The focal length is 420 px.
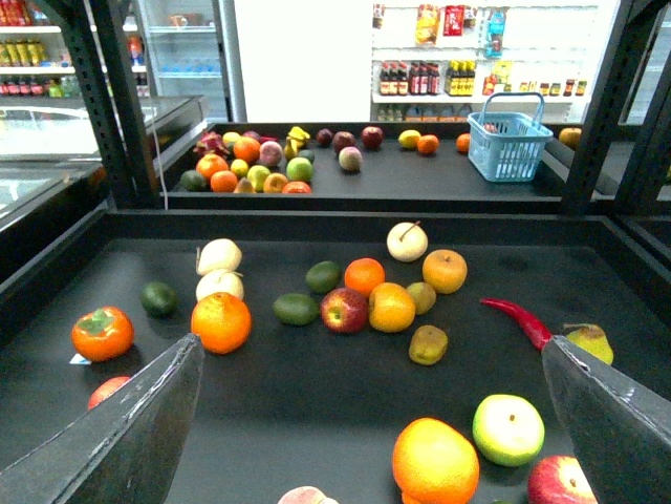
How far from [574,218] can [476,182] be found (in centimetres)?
51.1

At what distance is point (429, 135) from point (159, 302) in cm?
139.4

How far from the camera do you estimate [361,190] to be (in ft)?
4.654

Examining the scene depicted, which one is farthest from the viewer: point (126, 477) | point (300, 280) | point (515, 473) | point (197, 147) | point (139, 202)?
point (197, 147)

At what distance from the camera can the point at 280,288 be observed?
0.870 metres

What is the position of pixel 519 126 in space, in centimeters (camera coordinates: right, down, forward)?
(71.6, -50.9, 161.7)

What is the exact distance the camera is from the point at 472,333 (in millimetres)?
750

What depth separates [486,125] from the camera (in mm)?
1667

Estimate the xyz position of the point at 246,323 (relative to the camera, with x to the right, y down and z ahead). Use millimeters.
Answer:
(-148, 111, 693)

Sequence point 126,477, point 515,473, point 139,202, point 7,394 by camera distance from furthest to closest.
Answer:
point 139,202 > point 7,394 > point 515,473 > point 126,477

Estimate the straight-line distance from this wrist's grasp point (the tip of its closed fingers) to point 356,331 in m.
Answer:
0.653

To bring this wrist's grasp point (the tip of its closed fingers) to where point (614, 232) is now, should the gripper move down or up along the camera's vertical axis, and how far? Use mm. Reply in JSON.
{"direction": "up", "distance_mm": 79}

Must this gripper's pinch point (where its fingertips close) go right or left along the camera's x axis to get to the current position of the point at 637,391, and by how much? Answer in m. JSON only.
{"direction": "right", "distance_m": 0.048}

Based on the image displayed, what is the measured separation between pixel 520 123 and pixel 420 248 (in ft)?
3.216

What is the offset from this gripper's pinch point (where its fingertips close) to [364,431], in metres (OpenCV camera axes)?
(0.032, 0.217, 0.475)

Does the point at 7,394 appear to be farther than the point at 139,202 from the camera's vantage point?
No

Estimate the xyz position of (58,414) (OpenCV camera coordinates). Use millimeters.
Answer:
(-407, 230, 605)

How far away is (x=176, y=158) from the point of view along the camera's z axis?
1450 millimetres

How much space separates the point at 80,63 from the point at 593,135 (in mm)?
1106

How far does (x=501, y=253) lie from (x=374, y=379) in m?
0.528

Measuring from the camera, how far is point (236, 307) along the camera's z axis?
0.687 metres

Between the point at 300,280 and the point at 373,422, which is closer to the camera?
the point at 373,422

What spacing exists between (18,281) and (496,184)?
1.380 m

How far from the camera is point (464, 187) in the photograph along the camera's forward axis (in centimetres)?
143.9

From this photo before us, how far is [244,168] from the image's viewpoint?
4.830ft

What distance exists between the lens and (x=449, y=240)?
1048 millimetres
